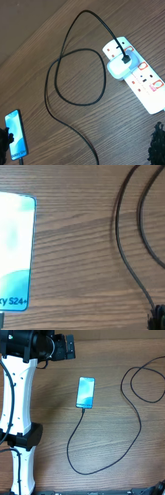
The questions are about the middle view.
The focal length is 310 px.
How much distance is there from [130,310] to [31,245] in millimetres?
195

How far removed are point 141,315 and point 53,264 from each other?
168 millimetres

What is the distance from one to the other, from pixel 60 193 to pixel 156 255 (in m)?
0.191

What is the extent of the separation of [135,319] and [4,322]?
0.211 m

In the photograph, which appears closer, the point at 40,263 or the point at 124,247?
the point at 40,263

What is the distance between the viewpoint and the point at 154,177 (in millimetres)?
527

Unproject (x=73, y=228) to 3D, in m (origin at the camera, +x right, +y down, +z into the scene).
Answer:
(-0.014, -0.029, 0.461)

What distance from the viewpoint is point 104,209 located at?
48.6cm

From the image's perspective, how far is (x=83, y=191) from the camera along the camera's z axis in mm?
468

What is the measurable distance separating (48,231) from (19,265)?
0.219ft

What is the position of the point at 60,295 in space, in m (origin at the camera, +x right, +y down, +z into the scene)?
(-0.033, 0.069, 0.452)

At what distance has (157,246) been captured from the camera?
1.757 feet

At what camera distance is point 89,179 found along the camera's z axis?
1.551ft

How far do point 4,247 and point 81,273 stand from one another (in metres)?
0.126

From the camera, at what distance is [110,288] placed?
0.493 metres

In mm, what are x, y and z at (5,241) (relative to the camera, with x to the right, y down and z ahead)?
(-103, -7, 401)

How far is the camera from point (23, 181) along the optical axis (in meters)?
0.421

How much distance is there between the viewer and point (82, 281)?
0.469 meters

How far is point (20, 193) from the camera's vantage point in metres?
0.419
